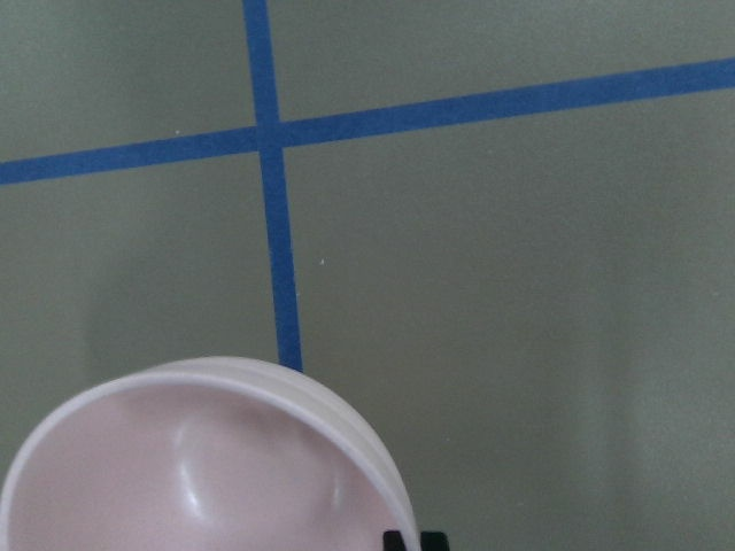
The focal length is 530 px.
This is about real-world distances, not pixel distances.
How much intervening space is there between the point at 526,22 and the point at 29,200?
220mm

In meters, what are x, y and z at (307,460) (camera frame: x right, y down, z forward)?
(-0.022, 0.068, 0.191)

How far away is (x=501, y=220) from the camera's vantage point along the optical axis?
0.647 ft

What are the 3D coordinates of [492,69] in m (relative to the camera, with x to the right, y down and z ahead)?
(0.046, -0.075, 0.194)

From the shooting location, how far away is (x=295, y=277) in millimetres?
214

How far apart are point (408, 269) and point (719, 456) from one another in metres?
0.130

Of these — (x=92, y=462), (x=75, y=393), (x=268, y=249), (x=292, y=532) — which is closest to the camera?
(x=92, y=462)

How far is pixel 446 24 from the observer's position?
19.6 centimetres

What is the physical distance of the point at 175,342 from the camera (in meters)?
0.226

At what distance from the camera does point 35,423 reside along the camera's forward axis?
24.3 cm

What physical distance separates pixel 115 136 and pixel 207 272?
7.1 cm

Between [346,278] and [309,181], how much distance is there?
0.041m

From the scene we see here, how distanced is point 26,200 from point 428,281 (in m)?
0.181

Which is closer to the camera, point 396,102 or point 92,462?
point 92,462

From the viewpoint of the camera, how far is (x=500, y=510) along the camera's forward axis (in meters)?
0.205

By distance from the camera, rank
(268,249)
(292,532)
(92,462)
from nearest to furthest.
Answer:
(92,462) → (292,532) → (268,249)

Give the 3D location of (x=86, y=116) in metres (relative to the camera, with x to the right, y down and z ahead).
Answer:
(-0.120, -0.067, 0.226)

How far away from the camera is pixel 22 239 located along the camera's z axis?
0.776 feet

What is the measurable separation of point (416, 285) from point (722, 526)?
141mm

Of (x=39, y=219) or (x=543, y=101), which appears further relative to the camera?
(x=39, y=219)

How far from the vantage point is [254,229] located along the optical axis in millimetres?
216

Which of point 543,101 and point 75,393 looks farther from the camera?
point 75,393

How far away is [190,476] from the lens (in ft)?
0.623
